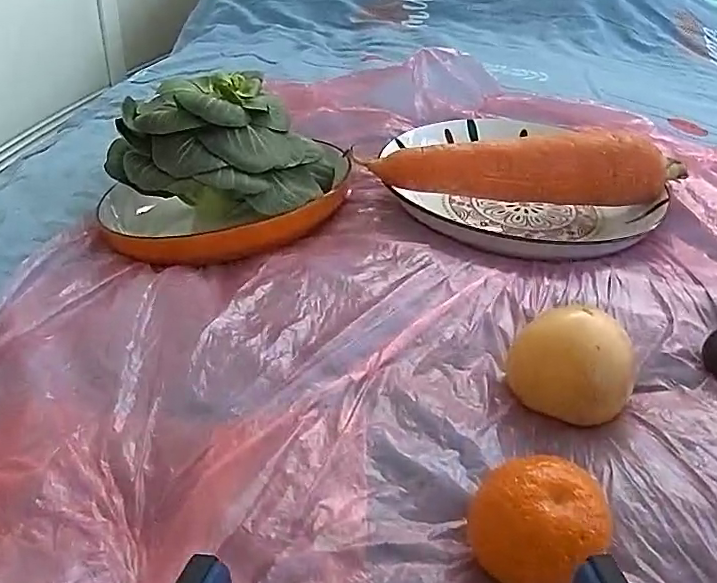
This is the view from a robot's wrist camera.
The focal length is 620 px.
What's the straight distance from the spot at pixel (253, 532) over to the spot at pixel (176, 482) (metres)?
roughly 0.038 metres
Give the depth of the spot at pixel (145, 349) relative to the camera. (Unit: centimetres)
roughly 26.7 centimetres
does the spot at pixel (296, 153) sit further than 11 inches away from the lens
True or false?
true
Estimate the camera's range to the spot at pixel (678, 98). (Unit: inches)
roughly 24.7 inches
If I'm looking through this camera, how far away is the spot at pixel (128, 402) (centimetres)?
roughly 23.8 centimetres
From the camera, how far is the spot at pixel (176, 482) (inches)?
roughly 8.0 inches
